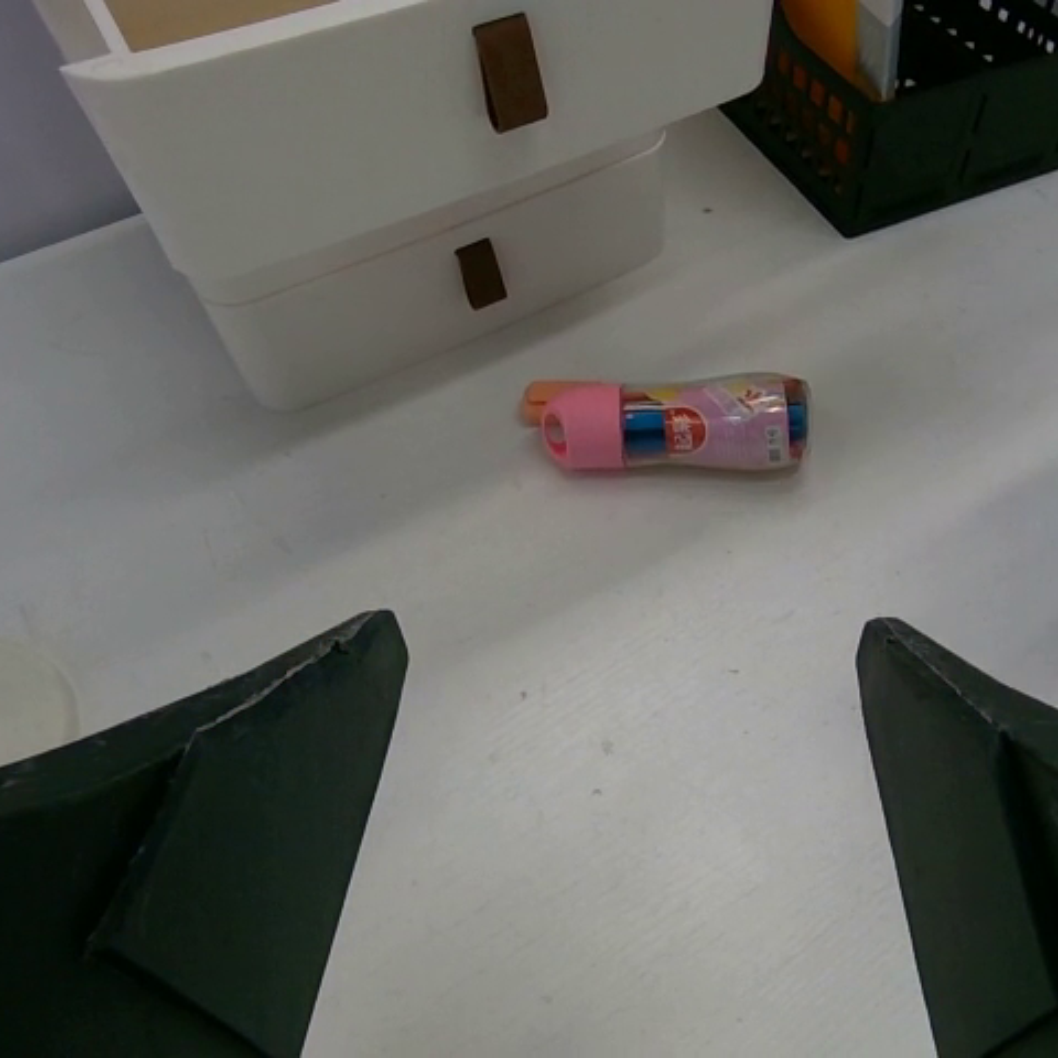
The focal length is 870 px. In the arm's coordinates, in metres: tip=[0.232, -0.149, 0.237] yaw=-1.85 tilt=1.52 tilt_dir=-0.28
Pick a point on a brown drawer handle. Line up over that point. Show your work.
Brown drawer handle: at (514, 93)
Where the gripper would land: (642, 929)
Gap right in the picture ≈ -0.048 m
Gap up in the picture ≈ 0.242 m
Picture right, in the arm's axes = (cos(yaw), sin(yaw)) = (cos(-1.85), sin(-1.85)) = (-0.276, -0.961)
Picture up, in the arm's axes = (-sin(yaw), cos(yaw)) = (0.961, -0.276)
Move = gap right × picture right + gap up × picture up = -0.048 × (-0.276, -0.961) + 0.242 × (0.961, -0.276) = (0.246, -0.021) m
New position = tip + move = (0.232, -0.149) + (0.246, -0.021) = (0.478, -0.170) m
Length of the move = √(0.246² + (-0.021)²) = 0.247 m
Lined up already (within 0.02 m)? 0.247 ≥ 0.02, so no
